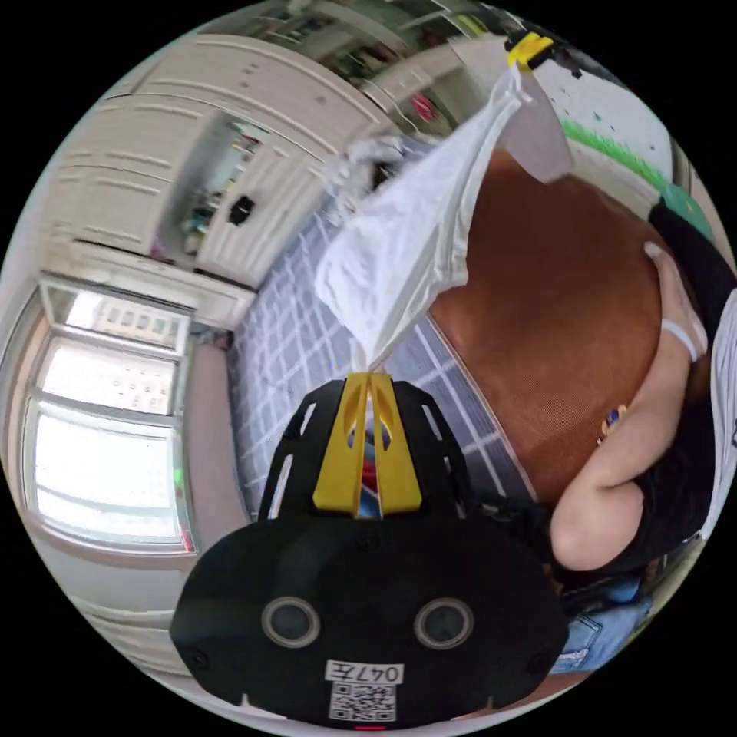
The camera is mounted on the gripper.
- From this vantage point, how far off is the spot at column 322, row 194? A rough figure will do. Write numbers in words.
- one hundred twenty-eight centimetres
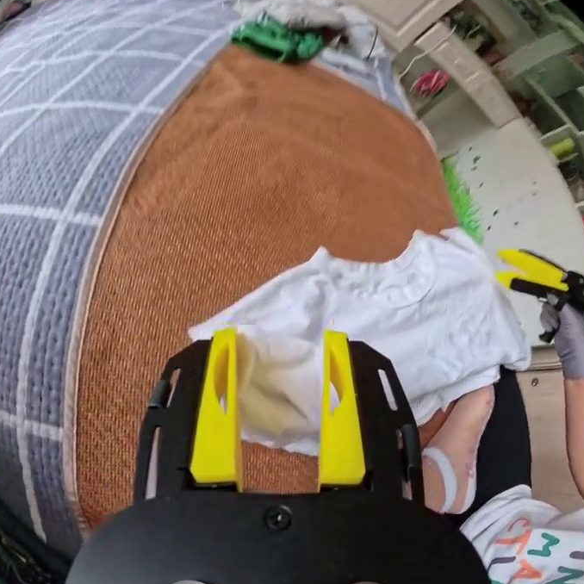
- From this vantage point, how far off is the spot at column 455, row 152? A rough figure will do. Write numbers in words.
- one hundred seventy-six centimetres
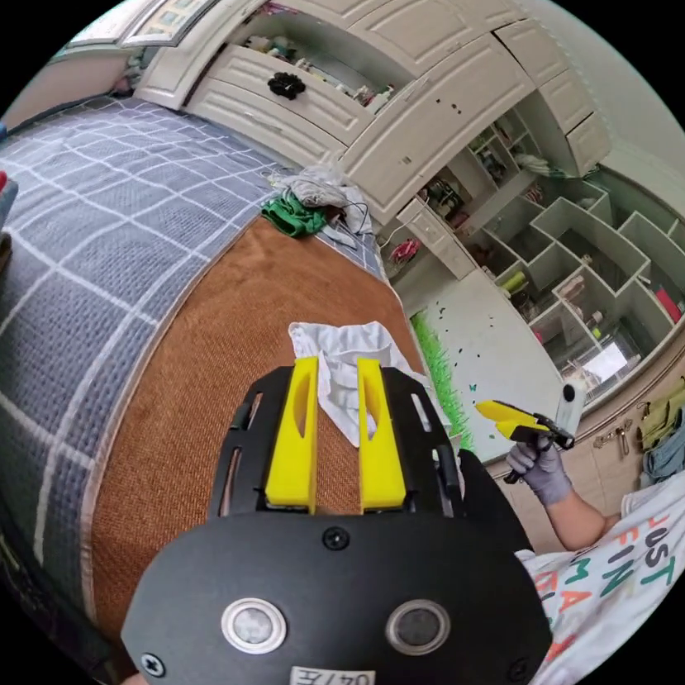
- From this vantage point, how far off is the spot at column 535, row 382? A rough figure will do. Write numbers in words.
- one hundred thirty-three centimetres
